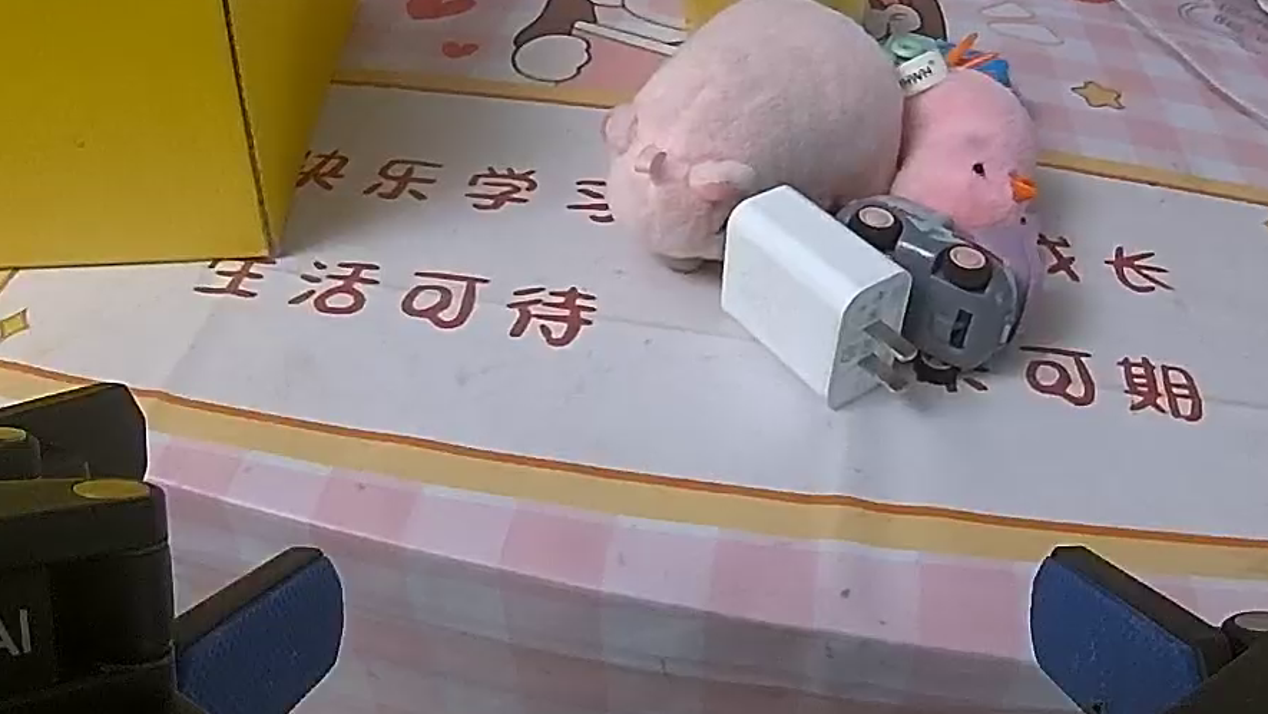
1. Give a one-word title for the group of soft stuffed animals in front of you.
Plushies
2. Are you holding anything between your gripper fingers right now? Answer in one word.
No
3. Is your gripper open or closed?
Wide open
